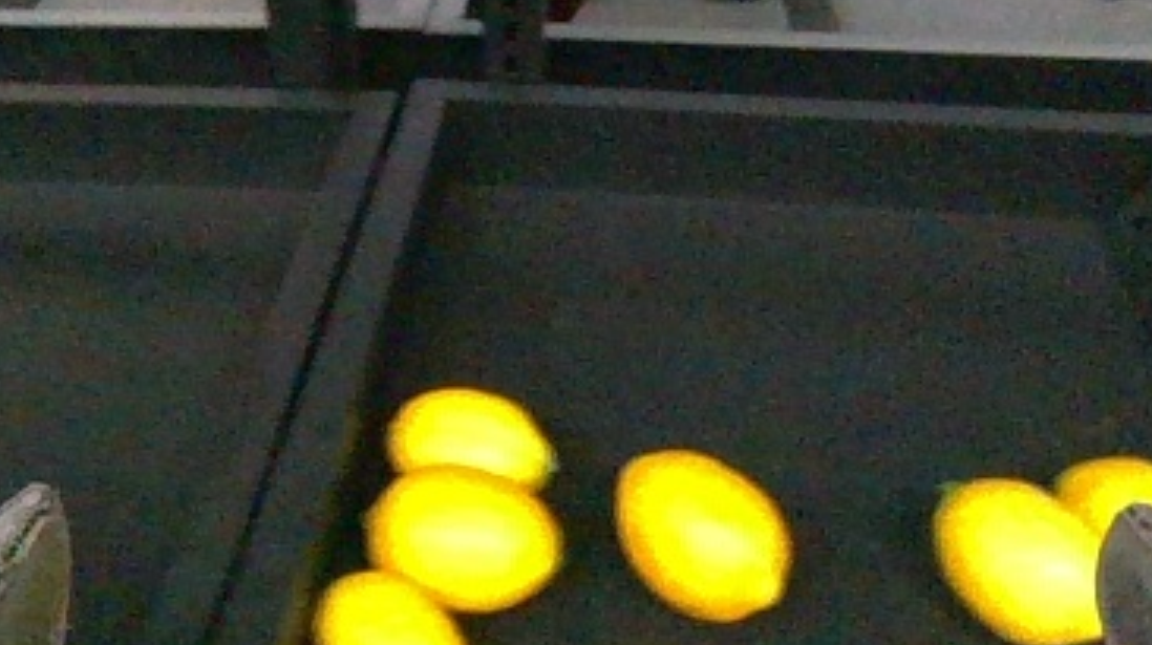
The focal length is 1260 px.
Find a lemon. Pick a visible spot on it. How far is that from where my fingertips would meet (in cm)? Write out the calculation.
Where the fingertips would meet: at (577, 542), depth ~ 10.0 cm
Lemon: at (706, 536), depth ~ 56.7 cm
Forward = object depth - fingertip depth = 56.7 - 10.0 = 46.7 cm
Right of the fingertips ~ 9.5 cm
Down from the fingertips ~ 10.2 cm
Straight-line distance = sqrt(forward**2 + right**2 + down**2) = sqrt(46.7**2 + 9.5**2 + 10.2**2) = 48.7 cm
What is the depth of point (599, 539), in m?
0.61
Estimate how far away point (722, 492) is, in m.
0.59
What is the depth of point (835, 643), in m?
0.56
